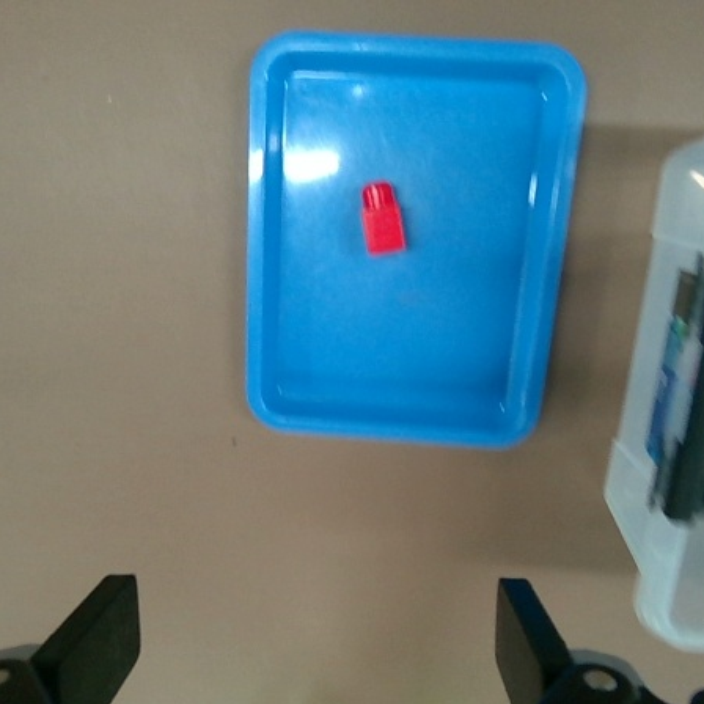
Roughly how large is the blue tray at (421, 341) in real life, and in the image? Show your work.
Actual size: about 33.0 cm
Opposite edges: (401, 439), (420, 37)
Apparent size = sqrt((420 - 401)^2 + (439 - 37)^2) = 402 px
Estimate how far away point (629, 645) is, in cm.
64.1
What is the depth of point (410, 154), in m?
0.513
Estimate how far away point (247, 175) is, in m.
0.524
